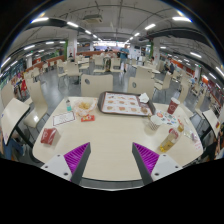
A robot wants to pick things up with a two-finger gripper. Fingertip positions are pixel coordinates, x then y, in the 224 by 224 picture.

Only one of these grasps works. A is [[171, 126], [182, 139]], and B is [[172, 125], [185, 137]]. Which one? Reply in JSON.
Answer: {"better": "B", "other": "slips"}

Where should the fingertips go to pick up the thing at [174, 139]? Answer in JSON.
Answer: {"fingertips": [[172, 124], [184, 138]]}

